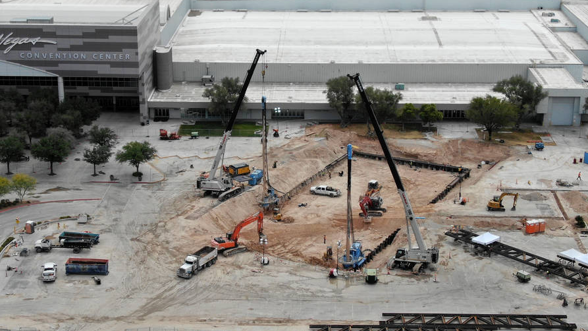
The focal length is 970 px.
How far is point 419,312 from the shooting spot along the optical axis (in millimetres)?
80025

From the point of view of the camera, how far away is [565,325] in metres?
77.4

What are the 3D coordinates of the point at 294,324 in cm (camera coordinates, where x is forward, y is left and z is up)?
(7774, 0, -1279)

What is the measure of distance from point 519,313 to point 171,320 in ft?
93.8

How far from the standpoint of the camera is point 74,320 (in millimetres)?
77937

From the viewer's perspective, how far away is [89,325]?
7734 cm

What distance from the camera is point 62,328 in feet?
252

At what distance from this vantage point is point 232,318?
78.9 metres

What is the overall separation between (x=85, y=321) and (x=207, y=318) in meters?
9.83

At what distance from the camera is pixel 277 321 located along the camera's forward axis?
7828cm

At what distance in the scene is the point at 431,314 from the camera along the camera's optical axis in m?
79.3

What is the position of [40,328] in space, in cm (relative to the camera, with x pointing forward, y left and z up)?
(7657, 2019, -1299)

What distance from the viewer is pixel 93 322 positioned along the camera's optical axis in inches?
3060

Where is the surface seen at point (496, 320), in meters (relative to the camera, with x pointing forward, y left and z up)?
(78.40, -16.37, -12.47)

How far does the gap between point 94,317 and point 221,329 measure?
10.6 m
